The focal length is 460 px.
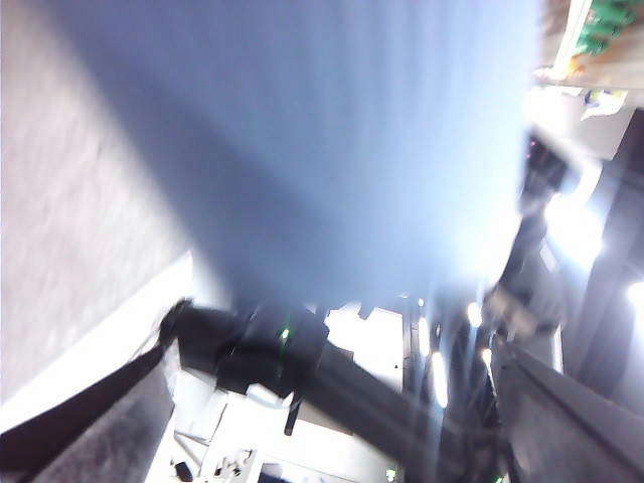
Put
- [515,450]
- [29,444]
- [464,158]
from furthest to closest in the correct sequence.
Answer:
[464,158] > [515,450] > [29,444]

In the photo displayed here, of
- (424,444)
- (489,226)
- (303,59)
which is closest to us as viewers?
(303,59)

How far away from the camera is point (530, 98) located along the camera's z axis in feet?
0.50

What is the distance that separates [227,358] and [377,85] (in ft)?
1.16

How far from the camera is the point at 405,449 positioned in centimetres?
43.8

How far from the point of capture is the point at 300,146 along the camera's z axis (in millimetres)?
159

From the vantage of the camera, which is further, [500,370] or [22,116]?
[22,116]

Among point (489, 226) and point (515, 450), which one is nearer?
point (515, 450)

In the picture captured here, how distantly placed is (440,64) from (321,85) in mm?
37

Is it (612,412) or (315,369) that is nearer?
(612,412)

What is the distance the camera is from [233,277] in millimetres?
198

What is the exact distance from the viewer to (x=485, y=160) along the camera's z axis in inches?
6.49

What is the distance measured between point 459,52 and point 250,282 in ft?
0.40

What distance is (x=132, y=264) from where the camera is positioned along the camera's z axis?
33.9 cm

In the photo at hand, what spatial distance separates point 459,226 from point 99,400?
0.14 m

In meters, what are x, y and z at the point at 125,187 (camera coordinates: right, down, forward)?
(-0.137, -0.035, 0.299)

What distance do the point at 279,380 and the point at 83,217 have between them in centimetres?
24.7

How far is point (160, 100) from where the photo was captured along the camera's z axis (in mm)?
154

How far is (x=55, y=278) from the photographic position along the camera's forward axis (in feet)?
0.83

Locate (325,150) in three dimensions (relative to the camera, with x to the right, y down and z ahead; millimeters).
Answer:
(-3, -32, 160)

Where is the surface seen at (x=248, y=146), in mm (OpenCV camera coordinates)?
(-30, -33, 160)

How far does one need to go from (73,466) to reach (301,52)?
0.12 metres

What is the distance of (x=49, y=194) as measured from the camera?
229mm
